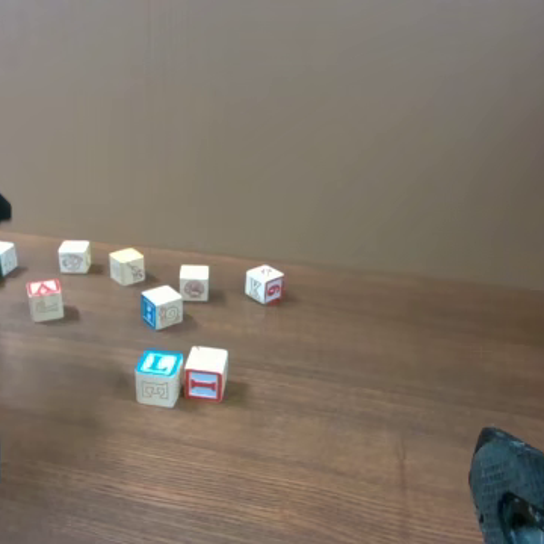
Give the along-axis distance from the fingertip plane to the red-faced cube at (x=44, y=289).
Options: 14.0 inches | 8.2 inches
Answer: 14.0 inches
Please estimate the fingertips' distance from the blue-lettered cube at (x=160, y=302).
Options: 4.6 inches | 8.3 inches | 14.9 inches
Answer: 14.9 inches
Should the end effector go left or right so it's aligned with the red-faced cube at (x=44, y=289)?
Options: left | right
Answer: left
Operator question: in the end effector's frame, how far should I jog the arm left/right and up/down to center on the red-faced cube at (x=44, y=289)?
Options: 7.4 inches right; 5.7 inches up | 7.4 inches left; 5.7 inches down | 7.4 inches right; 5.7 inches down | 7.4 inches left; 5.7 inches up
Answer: 7.4 inches left; 5.7 inches down
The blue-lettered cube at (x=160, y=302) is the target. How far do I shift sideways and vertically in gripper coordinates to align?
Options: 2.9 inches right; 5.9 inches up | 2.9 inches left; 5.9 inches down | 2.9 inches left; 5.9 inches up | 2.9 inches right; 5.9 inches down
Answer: 2.9 inches left; 5.9 inches down
